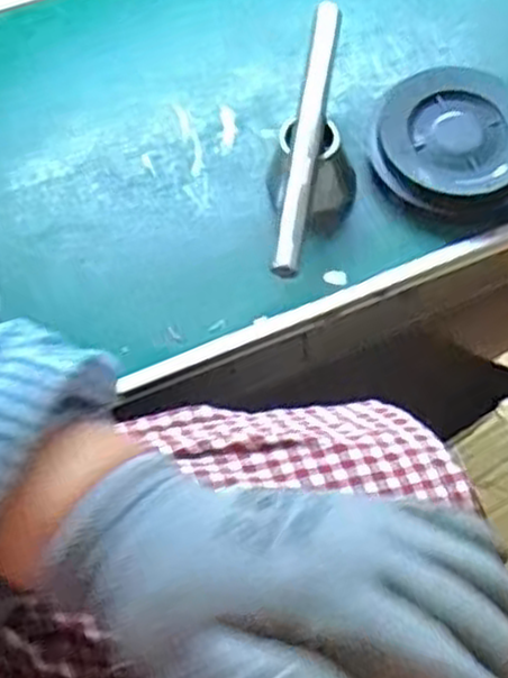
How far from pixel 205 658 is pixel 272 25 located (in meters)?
0.538

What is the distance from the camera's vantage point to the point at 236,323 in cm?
56.9

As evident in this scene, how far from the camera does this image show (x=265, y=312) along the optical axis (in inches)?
22.48

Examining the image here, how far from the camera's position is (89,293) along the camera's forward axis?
1.947 feet

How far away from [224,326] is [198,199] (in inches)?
4.04

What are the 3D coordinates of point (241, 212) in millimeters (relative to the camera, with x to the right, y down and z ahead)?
(-7, -88, 607)

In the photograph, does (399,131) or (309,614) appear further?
(399,131)

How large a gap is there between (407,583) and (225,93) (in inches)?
18.29

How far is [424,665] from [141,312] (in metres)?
0.368

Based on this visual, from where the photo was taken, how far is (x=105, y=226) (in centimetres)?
61.0

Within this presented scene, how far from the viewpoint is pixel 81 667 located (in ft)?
1.258

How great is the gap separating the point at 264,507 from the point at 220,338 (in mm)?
279

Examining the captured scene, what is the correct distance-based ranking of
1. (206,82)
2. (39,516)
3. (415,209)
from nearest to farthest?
(39,516), (415,209), (206,82)

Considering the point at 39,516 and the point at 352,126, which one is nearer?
the point at 39,516

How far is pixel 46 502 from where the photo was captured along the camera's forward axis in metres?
0.290

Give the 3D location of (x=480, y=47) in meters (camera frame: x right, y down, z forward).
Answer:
(0.177, -0.228, 0.660)

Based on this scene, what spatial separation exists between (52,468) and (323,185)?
14.07 inches

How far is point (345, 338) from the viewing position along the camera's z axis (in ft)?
2.329

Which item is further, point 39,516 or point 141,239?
point 141,239

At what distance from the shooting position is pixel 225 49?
26.27 inches

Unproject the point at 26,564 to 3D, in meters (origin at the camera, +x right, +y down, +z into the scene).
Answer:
(-0.072, 0.073, 0.291)

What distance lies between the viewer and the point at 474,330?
2.490 feet

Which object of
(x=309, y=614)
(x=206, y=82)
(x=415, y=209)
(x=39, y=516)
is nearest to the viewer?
(x=309, y=614)
